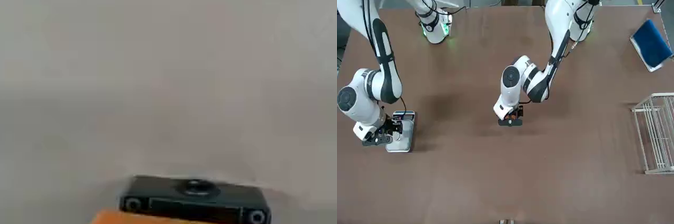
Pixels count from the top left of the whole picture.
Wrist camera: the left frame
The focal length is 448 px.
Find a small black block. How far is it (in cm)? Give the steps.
Position in the image: (194, 201)
Edge pixels: (125, 192), (269, 209)
Span in the image = sqrt((269 - 125)^2 + (209 - 192)^2) = 145 px
True span ≈ 6.7 cm
Distance = focal length * true span / span in the image = 448 * 6.7 / 145 = 20.7 cm
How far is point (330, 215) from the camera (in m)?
0.235
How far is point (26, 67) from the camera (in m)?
0.226
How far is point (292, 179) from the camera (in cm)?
23.3
